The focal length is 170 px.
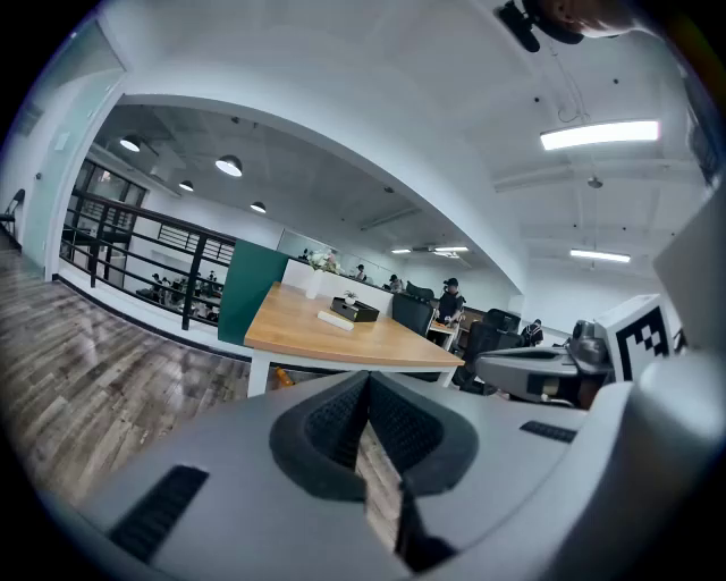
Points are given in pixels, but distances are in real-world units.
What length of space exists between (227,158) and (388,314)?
3.52m

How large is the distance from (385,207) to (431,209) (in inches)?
112.48

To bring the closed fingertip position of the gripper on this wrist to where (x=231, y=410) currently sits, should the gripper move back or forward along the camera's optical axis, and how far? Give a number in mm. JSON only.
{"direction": "back", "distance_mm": 60}

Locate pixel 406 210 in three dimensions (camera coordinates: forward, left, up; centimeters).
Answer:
(429.2, -111.2, 212.9)

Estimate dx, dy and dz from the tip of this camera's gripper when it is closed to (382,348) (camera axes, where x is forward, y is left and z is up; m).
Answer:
(0.550, -0.062, -0.184)

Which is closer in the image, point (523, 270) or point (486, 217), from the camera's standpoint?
point (486, 217)

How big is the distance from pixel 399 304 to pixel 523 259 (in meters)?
4.12

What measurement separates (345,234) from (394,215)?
1.90m

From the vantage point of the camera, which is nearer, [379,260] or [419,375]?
[419,375]

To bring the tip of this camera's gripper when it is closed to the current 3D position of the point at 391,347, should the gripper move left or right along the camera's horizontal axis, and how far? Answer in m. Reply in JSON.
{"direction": "right", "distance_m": 0.106}

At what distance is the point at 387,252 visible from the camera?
6.40m

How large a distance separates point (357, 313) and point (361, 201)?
446.2 centimetres

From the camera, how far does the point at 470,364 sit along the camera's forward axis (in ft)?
4.37

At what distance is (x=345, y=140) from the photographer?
1344mm

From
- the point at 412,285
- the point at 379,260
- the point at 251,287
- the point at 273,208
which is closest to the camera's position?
the point at 251,287

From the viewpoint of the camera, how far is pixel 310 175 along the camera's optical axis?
3769 mm

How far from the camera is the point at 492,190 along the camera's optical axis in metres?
2.46

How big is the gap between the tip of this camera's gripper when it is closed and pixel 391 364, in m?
0.54

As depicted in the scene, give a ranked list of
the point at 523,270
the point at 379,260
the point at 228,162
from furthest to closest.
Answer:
the point at 379,260 > the point at 523,270 > the point at 228,162

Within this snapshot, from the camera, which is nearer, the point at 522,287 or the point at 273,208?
the point at 522,287

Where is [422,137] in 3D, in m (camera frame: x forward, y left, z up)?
(1.722, -0.740, 1.966)

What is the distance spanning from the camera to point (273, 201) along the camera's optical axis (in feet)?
15.21

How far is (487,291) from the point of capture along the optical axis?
4538 mm

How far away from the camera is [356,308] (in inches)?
41.49

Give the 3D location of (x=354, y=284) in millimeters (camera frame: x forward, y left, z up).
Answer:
(1568, 99, 49)

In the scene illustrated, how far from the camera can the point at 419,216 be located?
169.27 inches

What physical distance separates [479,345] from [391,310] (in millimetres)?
910
